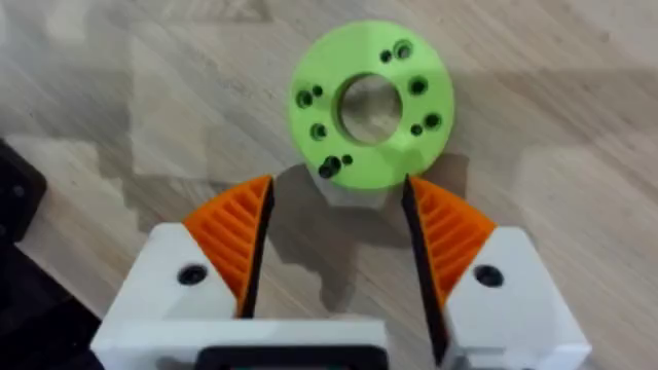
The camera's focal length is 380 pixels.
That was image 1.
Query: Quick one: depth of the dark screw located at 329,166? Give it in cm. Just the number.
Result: 20
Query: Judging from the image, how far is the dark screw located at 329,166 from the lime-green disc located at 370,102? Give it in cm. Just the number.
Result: 5
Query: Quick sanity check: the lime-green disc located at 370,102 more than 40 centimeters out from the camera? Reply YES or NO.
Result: NO
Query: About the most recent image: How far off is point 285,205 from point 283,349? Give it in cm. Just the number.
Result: 14
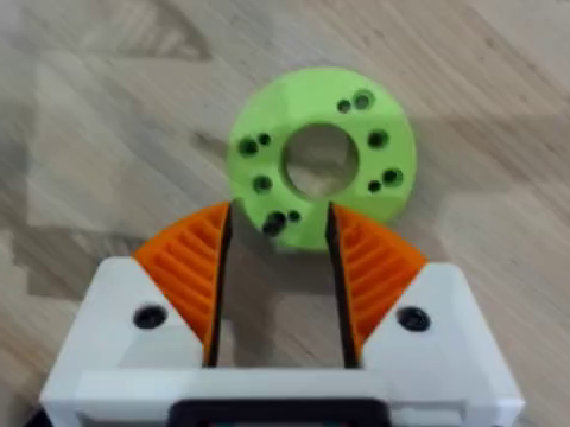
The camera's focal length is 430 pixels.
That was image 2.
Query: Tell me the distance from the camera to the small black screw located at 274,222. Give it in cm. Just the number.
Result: 21
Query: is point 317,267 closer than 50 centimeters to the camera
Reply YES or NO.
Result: YES
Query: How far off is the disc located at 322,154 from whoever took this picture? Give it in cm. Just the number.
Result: 22
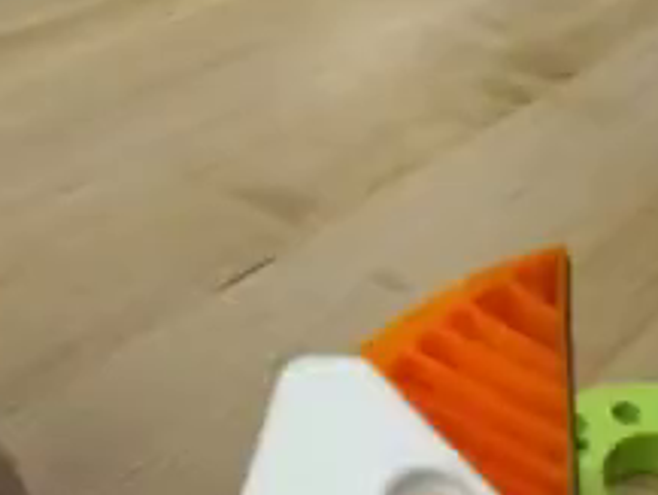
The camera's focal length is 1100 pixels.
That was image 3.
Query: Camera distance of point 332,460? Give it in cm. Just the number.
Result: 11
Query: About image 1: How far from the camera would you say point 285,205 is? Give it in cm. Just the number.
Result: 24
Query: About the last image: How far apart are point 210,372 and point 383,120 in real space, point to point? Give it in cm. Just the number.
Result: 18
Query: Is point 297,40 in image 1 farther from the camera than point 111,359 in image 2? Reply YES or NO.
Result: YES
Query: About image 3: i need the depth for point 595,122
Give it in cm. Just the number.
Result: 54
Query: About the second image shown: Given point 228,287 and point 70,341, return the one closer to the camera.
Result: point 70,341
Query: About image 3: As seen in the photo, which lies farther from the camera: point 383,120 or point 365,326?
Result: point 383,120
